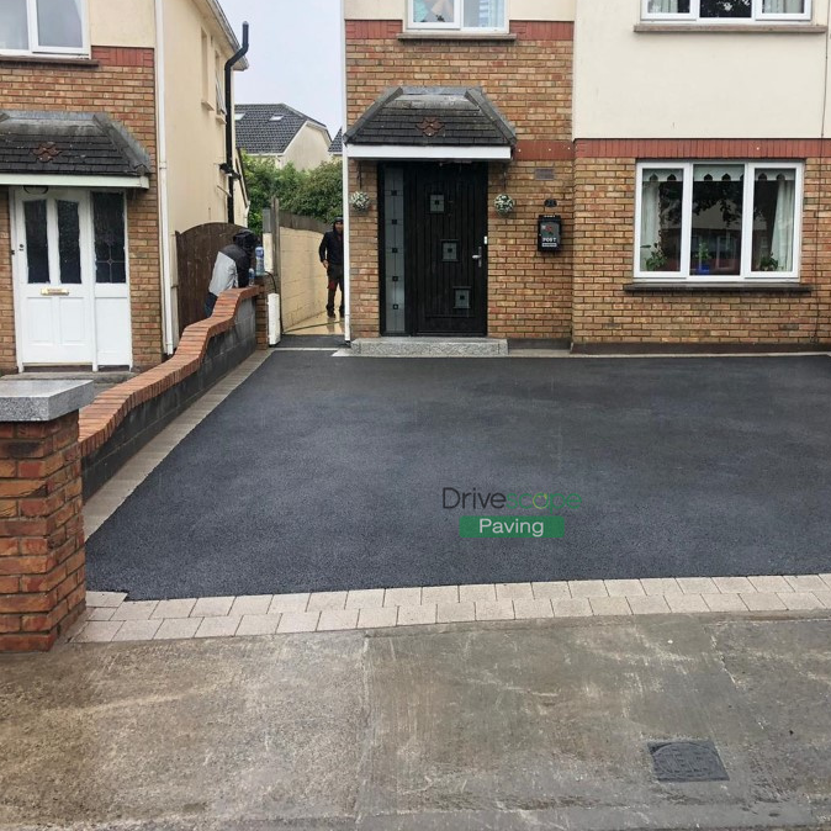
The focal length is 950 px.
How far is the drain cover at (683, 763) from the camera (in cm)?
325.0
